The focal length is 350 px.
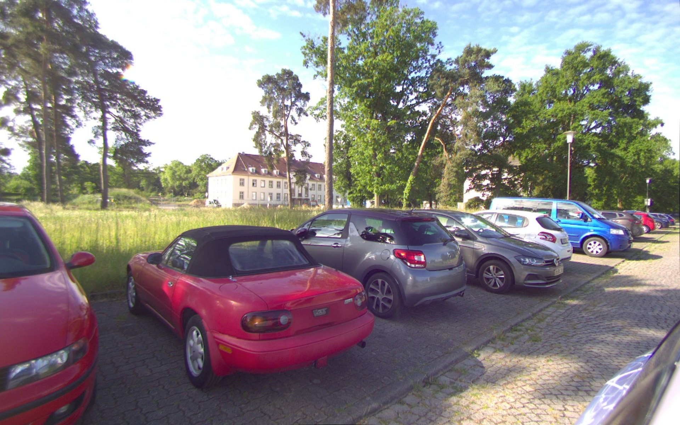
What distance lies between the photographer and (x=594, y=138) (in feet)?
160

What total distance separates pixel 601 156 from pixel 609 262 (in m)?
54.9

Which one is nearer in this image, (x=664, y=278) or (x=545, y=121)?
(x=664, y=278)

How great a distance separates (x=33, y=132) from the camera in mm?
38848

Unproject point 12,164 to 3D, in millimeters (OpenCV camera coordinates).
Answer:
(-71050, -9293, 77238)

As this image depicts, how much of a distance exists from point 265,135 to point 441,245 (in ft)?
173

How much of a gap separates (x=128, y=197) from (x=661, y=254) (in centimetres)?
6851

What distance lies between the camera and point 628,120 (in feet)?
169

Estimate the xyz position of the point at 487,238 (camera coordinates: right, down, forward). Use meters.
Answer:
(2.92, 0.56, 6.77)

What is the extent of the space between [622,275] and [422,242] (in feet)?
23.6

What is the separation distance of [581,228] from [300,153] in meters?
46.8

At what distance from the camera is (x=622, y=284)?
736cm

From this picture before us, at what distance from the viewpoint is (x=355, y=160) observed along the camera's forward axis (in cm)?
4766

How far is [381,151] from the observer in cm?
4326

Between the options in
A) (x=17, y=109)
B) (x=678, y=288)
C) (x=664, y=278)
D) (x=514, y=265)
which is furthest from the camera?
(x=17, y=109)

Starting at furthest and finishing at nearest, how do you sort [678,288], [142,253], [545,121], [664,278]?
1. [545,121]
2. [664,278]
3. [678,288]
4. [142,253]

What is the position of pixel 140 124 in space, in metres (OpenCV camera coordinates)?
(-24.00, -9.98, 43.35)

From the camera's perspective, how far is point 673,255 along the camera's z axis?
12.3m

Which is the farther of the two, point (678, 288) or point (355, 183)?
point (355, 183)

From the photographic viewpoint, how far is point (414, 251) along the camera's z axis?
15.6ft

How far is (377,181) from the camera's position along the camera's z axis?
4454 centimetres

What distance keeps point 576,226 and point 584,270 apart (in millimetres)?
4181

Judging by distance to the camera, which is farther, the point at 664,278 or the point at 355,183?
the point at 355,183
